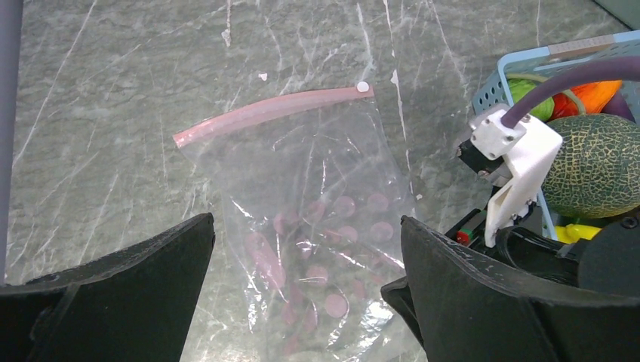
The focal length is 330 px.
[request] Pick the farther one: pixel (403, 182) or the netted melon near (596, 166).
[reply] pixel (403, 182)
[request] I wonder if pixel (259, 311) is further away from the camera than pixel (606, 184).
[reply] yes
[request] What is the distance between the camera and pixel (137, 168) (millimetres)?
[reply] 412 millimetres
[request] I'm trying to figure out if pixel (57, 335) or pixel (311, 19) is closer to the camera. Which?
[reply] pixel (57, 335)
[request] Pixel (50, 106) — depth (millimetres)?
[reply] 422 millimetres
